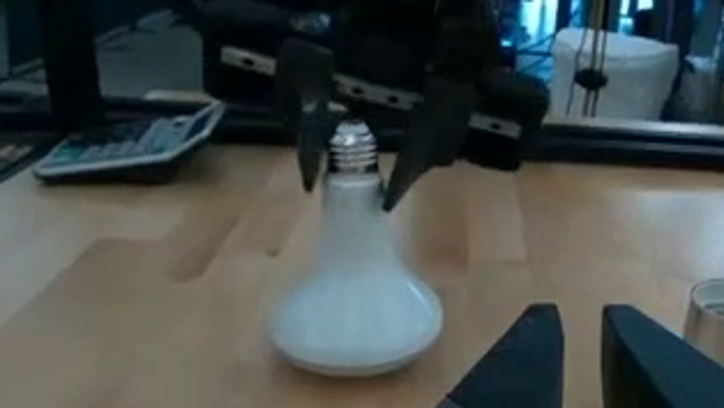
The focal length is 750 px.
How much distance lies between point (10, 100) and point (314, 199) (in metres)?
0.368

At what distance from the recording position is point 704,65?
2322 mm

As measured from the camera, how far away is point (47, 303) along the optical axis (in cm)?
47.4

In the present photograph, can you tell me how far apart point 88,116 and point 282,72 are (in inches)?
15.93

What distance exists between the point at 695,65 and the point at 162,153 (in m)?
2.161

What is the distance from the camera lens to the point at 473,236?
1.844 feet

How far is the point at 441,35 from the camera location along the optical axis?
0.411 metres

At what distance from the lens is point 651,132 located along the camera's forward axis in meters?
0.763

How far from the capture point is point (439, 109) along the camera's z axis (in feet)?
1.339

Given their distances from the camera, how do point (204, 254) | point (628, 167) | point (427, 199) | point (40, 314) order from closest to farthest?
point (40, 314) < point (204, 254) < point (427, 199) < point (628, 167)

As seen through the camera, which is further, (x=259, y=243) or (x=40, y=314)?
(x=259, y=243)

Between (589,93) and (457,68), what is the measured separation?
1075mm

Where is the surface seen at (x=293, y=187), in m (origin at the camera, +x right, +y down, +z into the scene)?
(-0.054, -0.014, 0.653)

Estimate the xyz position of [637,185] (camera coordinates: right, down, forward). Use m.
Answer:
(0.256, -0.017, 0.667)

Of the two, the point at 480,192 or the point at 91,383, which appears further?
the point at 480,192

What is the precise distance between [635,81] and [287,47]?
199.0cm

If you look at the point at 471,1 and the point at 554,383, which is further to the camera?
the point at 471,1

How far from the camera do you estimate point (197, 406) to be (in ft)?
1.242

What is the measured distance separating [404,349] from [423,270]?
0.130m

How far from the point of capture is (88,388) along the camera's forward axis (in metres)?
0.396

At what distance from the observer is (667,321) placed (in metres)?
0.442

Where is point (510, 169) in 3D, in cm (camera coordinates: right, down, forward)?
(9.2, -2.1, 45.5)

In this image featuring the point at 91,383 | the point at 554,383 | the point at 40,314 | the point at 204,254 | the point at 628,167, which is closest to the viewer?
the point at 554,383
